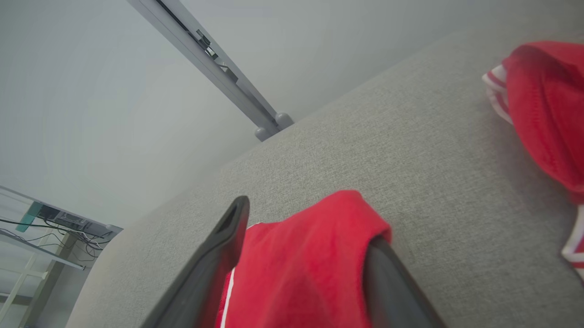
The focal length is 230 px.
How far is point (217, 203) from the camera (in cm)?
32.1
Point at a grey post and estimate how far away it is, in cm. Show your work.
Position in the image: (215, 68)
Opposite edges: (200, 71), (222, 49)
Size in the image = sqrt((222 - 200)^2 + (71 - 49)^2) = 31 px
Actual size ≈ 7.2 cm
Depth = focal length * actual size / size in the image = 230 * 7.2 / 31 = 53.4 cm
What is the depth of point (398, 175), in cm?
18.4
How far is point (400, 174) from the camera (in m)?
0.184
